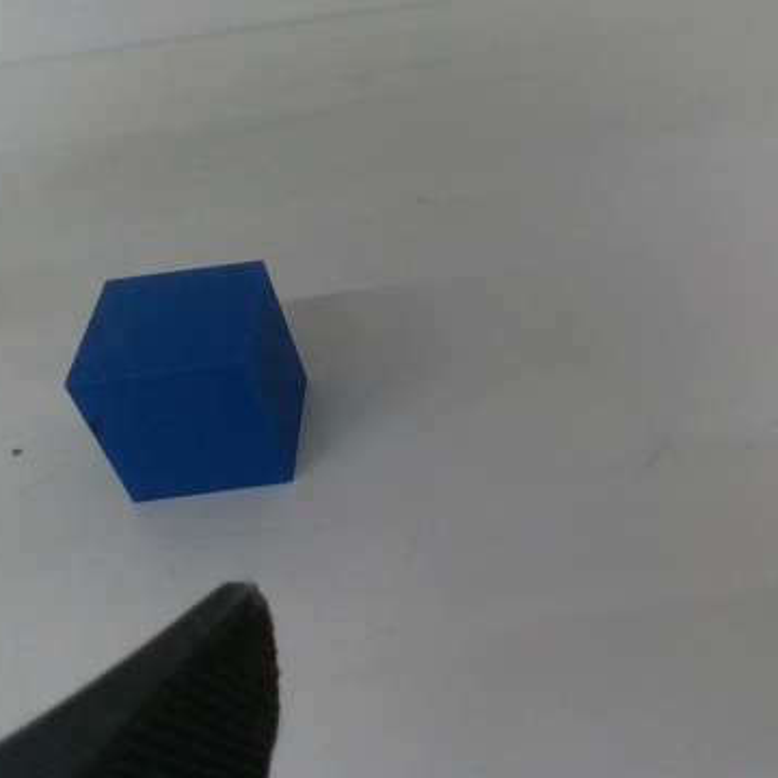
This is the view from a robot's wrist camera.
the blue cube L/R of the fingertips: left
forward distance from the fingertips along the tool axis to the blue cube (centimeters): 15.8
